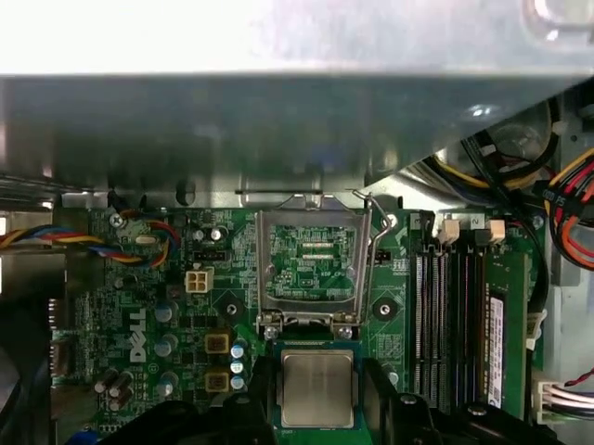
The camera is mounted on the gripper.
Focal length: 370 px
The camera sees the spot at [38, 202] at a depth of 17.3 centimeters.
The spot at [548, 256] has a depth from the camera of 19.1 centimeters.
The camera's distance to the spot at [93, 175] comes out to 12.5 centimeters.
From the viewpoint of this photo, the spot at [520, 370] is 14.5 centimeters away.
Looking at the spot at [458, 372] and the spot at [318, 134], what sits nearer the lens is the spot at [318, 134].
The distance between the lens and the spot at [310, 362] is 15.2 centimeters.
As the crow flies, the spot at [93, 175] to the spot at [548, 256] is 21.6 centimeters.
